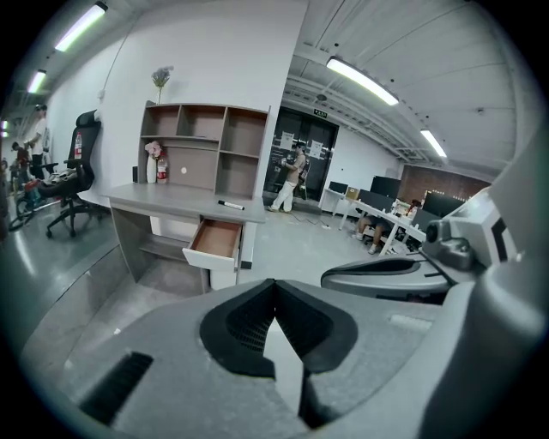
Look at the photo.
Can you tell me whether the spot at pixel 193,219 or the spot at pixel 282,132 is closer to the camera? spot at pixel 193,219
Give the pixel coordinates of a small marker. 229,205
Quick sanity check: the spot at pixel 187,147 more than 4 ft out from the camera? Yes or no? No.
